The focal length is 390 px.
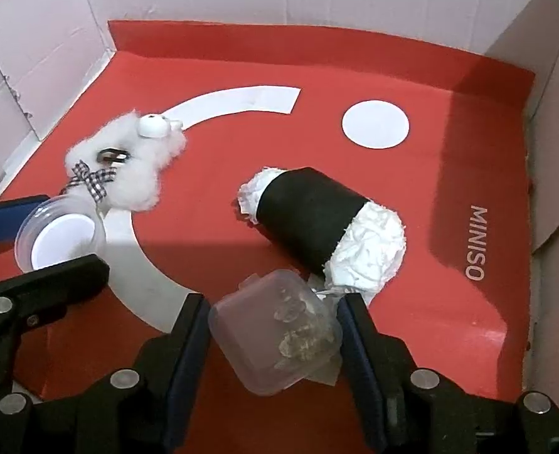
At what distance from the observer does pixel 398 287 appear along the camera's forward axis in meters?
0.131

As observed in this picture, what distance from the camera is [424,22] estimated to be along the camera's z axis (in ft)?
0.491

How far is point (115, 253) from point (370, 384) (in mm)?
114

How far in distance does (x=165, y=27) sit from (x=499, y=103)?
193mm

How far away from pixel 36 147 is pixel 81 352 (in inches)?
5.32

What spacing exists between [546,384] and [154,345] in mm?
116

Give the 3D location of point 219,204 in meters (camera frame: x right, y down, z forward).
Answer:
(-0.025, -0.010, 0.160)

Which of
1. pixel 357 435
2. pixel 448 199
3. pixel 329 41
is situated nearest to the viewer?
pixel 357 435

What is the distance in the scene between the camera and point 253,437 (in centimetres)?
10.7

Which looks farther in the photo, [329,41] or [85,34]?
[85,34]

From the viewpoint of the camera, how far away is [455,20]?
142mm

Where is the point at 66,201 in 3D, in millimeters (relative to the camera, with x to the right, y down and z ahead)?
(-92, -10, 149)

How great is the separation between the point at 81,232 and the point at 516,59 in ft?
0.698

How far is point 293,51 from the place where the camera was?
189mm

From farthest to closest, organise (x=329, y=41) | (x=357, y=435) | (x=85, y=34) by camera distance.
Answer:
(x=85, y=34) → (x=329, y=41) → (x=357, y=435)

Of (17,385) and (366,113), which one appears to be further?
(366,113)

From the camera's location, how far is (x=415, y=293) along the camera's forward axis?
129 millimetres

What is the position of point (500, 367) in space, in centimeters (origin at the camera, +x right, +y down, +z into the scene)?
(7.4, 4.8, 10.9)

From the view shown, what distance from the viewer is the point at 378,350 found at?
90 millimetres

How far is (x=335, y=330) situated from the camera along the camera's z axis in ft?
0.354

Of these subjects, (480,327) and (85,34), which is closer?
(480,327)

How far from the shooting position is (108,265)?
0.478 feet

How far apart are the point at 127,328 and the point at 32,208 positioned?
7.1 cm
